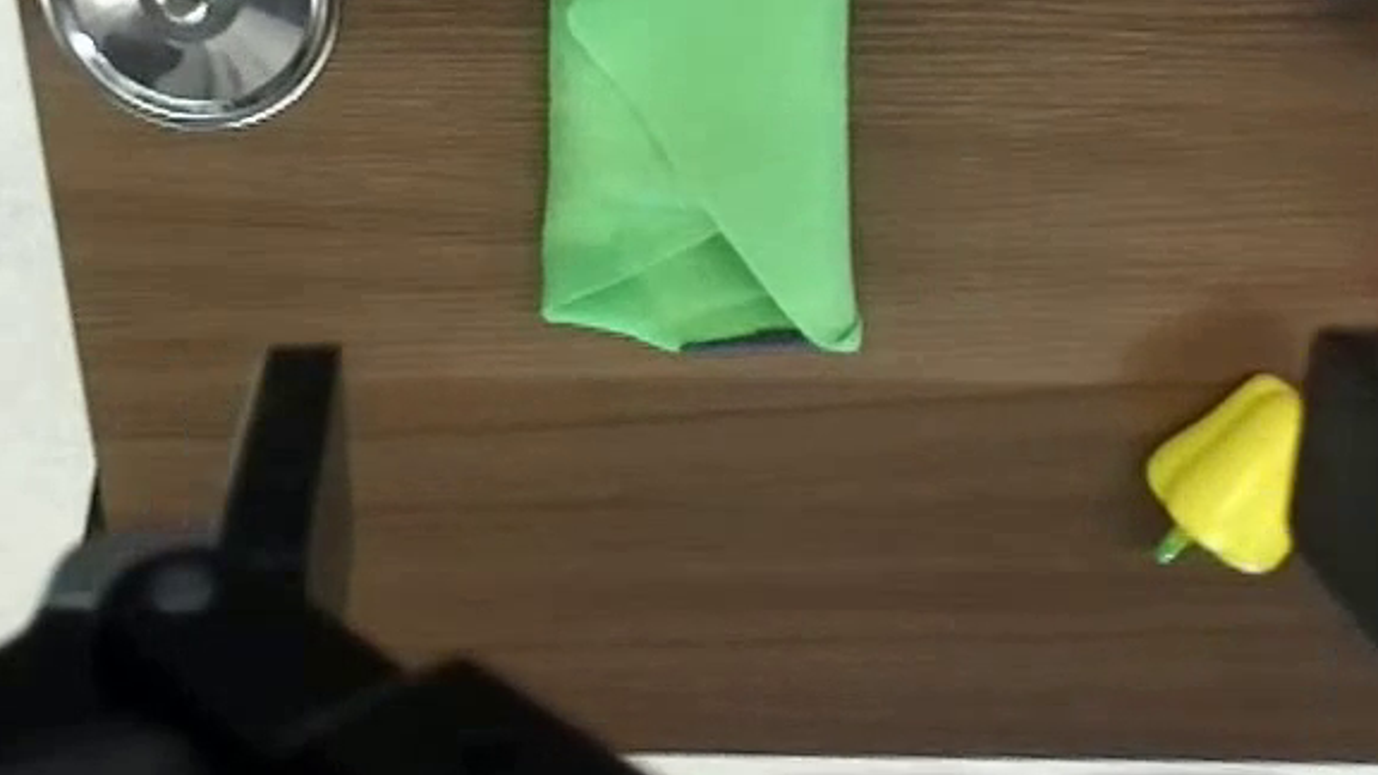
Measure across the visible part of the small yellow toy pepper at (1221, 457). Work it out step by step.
Physical span ≈ 6.1 cm
Edge pixels: (1212, 559), (1228, 392)
Apparent span = √((1228 − 1212)² + (559 − 392)²) = 168 px
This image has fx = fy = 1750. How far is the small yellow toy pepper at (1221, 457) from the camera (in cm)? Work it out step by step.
Depth = focal length × physical span / apparent span = 1750 × 6.1 / 168 = 63.5 cm
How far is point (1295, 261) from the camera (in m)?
0.613
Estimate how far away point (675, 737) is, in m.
0.732
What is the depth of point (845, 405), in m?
0.659
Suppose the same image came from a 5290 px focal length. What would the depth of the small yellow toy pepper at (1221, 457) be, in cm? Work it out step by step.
Depth = focal length × physical span / apparent span = 5290 × 6.1 / 168 = 192.1 cm
